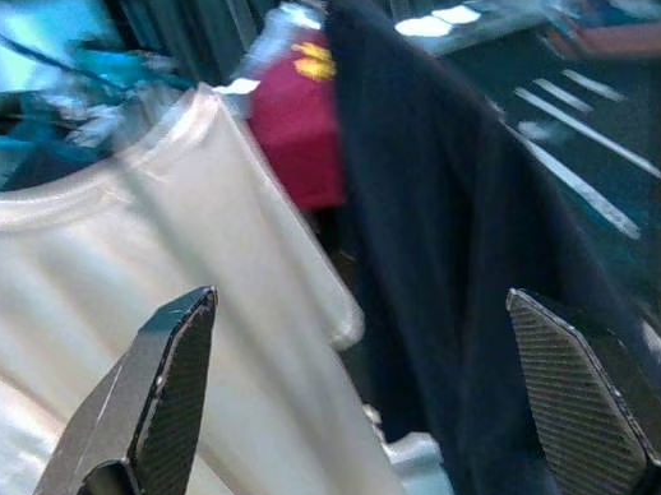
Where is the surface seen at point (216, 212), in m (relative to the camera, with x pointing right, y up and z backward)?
(-0.101, 0.031, -0.448)

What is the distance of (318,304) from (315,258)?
5.0cm

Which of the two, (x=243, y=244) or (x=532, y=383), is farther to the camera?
(x=243, y=244)

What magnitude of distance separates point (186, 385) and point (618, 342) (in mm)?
72

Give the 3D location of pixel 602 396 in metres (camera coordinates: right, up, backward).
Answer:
(0.042, -0.023, -0.081)

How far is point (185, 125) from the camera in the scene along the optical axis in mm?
418

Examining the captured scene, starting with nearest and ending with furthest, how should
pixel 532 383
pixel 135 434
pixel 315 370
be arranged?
pixel 135 434 < pixel 532 383 < pixel 315 370

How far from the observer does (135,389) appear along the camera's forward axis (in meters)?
0.078

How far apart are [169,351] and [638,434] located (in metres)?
0.071

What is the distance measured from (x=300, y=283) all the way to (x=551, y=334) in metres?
0.438

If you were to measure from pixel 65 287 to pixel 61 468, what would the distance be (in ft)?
1.119

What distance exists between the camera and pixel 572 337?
0.091 metres

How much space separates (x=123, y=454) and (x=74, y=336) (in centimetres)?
34.9

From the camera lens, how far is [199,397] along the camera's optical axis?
0.089 meters

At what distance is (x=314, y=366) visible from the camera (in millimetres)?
557

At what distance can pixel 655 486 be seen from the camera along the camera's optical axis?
69mm

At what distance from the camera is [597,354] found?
0.085 metres

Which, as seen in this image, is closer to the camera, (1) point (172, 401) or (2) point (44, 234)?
(1) point (172, 401)

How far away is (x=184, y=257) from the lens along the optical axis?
43.4 cm

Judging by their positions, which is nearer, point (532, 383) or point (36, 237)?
point (532, 383)

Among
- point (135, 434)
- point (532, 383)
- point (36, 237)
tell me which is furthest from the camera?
point (36, 237)

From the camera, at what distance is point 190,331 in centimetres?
9.0

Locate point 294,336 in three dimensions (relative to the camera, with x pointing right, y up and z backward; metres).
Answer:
(-0.038, -0.091, -0.532)
